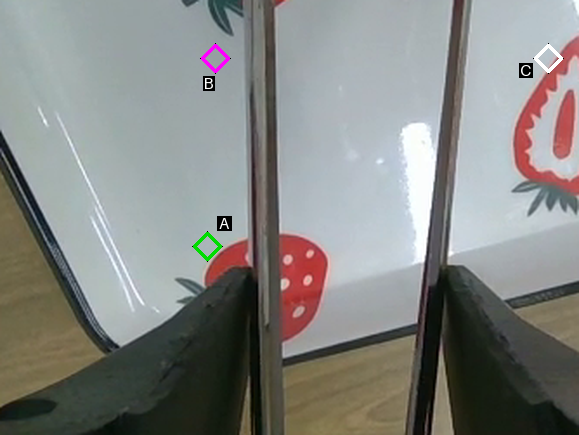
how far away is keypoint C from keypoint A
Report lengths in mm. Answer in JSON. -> {"result_mm": 149}
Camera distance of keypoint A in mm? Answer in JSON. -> {"result_mm": 276}
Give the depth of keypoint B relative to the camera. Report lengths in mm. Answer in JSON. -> {"result_mm": 247}
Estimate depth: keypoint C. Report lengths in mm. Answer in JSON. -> {"result_mm": 233}
